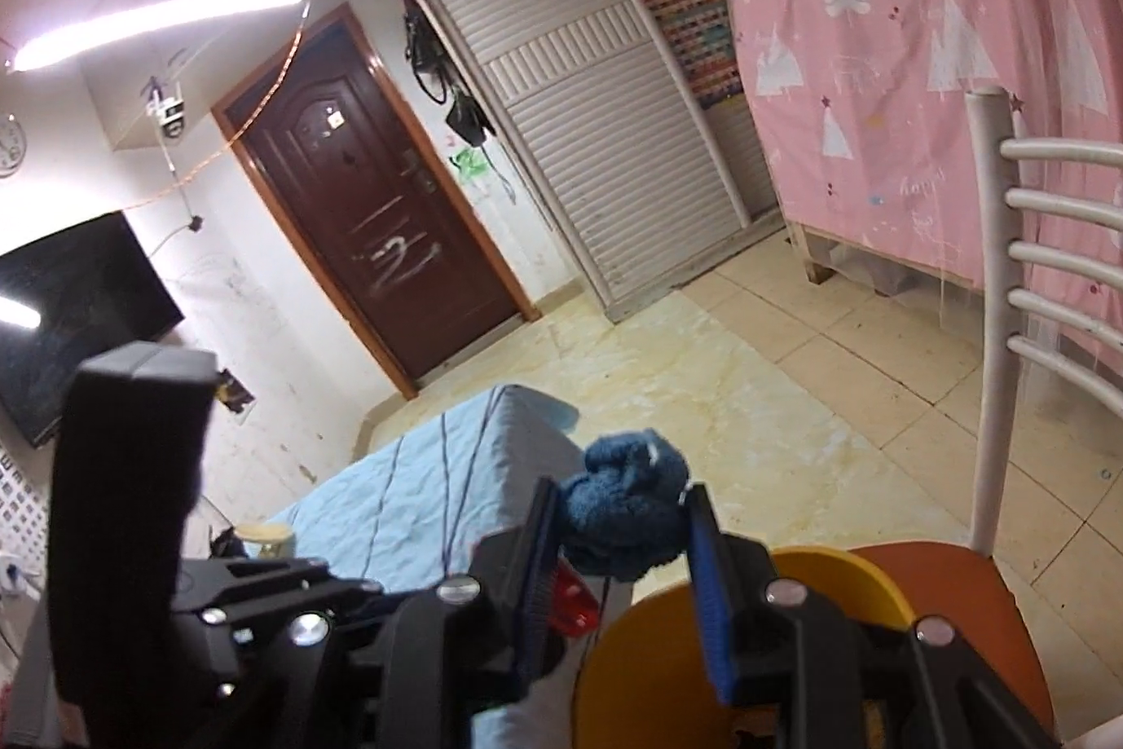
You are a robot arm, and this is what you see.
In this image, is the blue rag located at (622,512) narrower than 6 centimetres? yep
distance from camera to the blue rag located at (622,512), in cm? 10.6 centimetres
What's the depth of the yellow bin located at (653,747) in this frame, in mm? 310 millimetres
